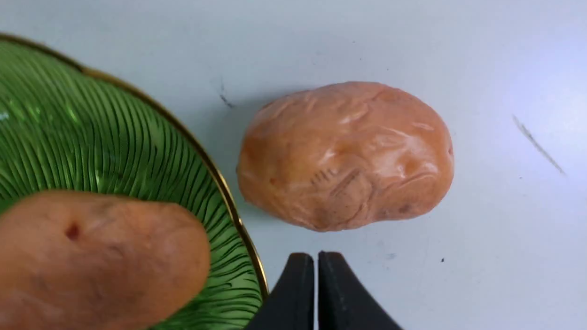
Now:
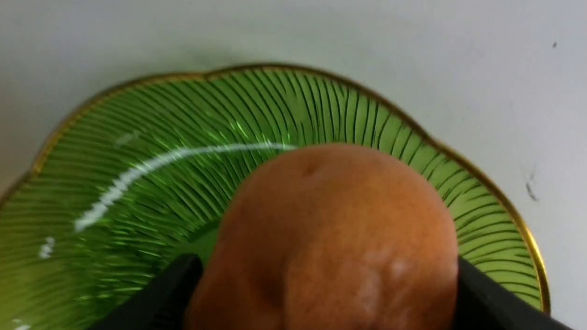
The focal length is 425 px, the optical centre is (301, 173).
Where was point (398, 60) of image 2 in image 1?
out of view
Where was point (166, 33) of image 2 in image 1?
out of view
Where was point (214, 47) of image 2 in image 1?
out of view
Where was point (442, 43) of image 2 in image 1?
out of view
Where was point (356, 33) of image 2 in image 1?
out of view
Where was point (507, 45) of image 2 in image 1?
out of view
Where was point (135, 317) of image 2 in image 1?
on the gripper
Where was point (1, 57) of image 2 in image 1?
out of view
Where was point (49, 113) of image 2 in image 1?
out of view
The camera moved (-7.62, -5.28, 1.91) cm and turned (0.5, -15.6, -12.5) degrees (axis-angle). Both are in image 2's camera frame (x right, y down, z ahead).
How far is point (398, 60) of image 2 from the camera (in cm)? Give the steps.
In image 1: out of view, so can't triangulate
Estimated depth ≈ 21.3 cm
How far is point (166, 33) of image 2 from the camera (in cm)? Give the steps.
In image 1: out of view, so can't triangulate
Estimated depth ≈ 24.5 cm
